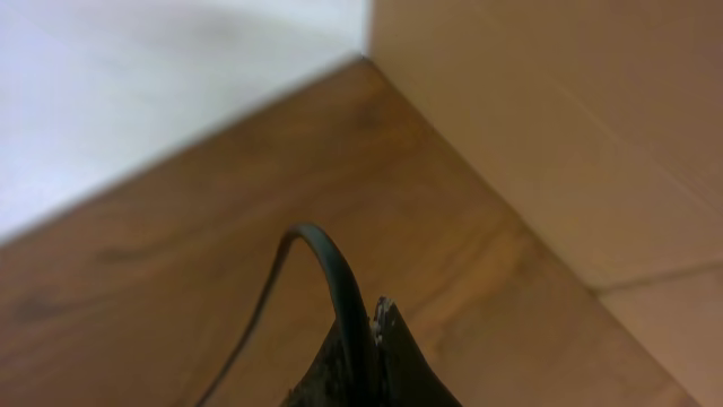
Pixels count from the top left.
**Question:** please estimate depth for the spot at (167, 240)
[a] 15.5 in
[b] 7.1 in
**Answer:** a

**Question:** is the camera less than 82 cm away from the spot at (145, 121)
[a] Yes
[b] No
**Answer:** a

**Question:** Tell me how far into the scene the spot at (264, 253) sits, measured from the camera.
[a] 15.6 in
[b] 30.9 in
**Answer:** a

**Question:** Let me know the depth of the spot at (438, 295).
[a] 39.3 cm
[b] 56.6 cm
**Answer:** a

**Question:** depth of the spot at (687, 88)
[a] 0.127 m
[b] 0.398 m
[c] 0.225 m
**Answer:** c

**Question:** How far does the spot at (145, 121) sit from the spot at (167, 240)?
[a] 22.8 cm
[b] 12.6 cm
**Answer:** b

